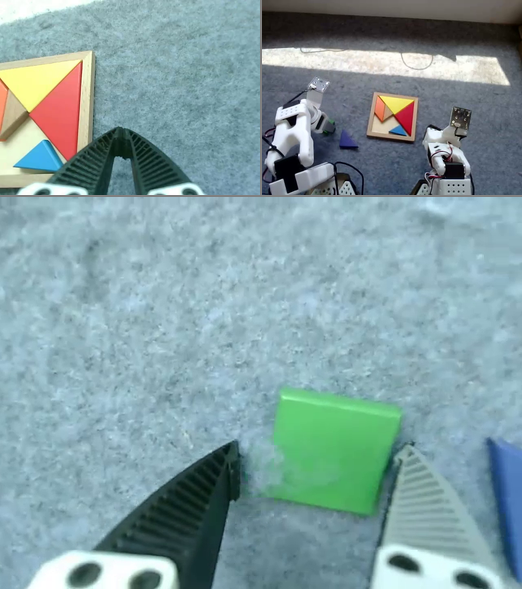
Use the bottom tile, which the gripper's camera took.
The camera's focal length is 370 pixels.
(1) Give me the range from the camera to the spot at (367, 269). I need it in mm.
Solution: 100
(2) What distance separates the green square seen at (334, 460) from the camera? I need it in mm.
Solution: 108
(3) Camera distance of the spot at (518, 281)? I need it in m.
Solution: 0.097
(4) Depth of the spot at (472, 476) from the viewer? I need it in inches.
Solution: 4.5
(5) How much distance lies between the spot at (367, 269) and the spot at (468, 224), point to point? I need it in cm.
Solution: 2.7
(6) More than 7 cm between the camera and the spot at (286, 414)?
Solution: yes
